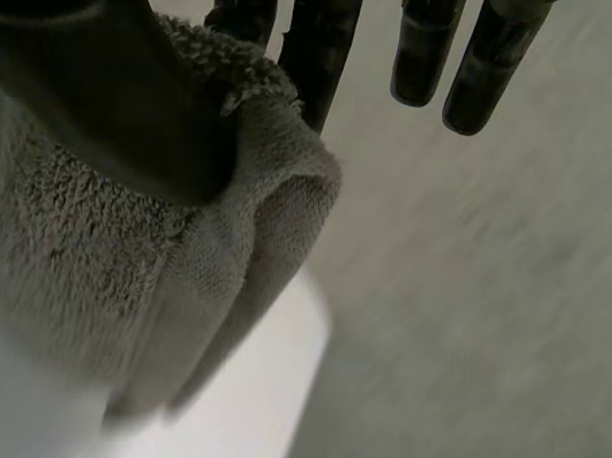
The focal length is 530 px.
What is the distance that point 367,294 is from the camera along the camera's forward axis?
0.678m

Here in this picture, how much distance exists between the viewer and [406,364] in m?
0.693

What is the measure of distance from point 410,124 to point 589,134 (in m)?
0.183

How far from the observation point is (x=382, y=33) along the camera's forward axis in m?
0.597

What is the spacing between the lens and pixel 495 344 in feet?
2.176

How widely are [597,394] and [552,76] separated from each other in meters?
0.375

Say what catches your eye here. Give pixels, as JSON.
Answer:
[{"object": "towel", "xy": [47, 263]}]

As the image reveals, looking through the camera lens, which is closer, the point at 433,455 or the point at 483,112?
the point at 483,112

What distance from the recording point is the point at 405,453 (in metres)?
0.726

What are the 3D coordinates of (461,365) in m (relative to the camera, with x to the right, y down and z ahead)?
(0.194, 0.172, 0.679)

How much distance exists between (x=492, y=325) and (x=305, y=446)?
31.4 cm

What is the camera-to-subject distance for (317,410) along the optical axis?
0.737 meters

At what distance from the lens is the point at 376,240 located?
2.161 feet

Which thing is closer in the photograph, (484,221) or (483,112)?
(483,112)

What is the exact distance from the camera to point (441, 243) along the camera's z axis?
644 mm

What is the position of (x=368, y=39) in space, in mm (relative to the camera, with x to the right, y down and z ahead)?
(68, -209, 601)

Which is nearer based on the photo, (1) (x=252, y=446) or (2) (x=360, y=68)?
(1) (x=252, y=446)

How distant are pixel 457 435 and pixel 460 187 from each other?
1.076ft
